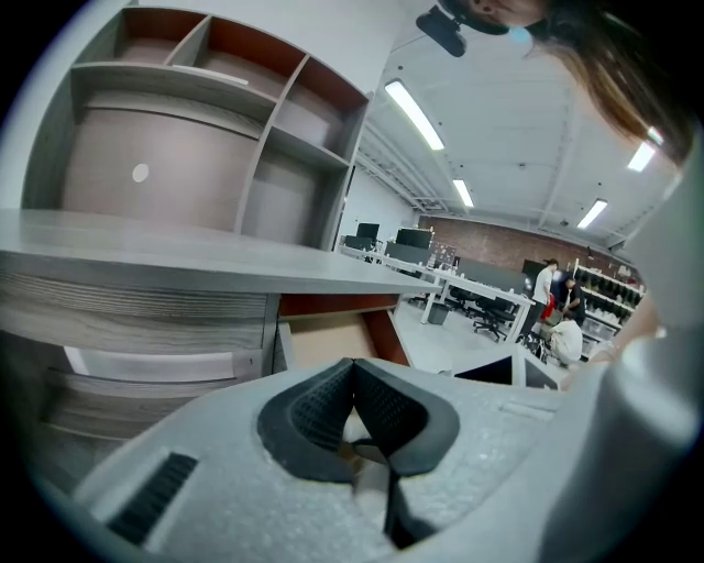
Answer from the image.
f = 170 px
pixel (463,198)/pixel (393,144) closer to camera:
pixel (393,144)
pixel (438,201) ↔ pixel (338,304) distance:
508 cm
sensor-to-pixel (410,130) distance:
205 cm
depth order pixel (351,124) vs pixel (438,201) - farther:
pixel (438,201)
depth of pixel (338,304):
19 cm
